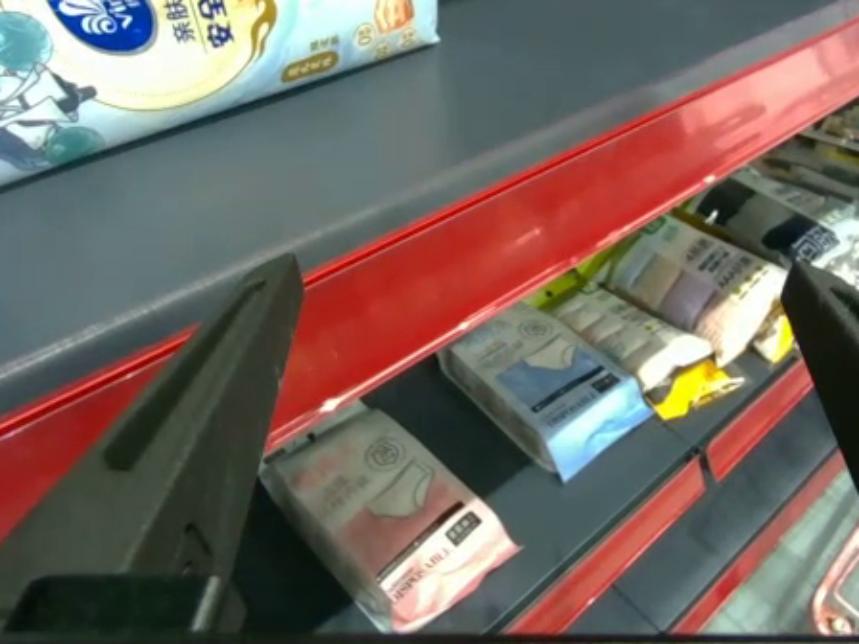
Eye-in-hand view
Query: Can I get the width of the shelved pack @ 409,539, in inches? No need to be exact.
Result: 5 inches.
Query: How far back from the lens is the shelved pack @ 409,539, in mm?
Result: 507 millimetres.
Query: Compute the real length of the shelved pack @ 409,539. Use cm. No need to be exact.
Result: 19 centimetres.
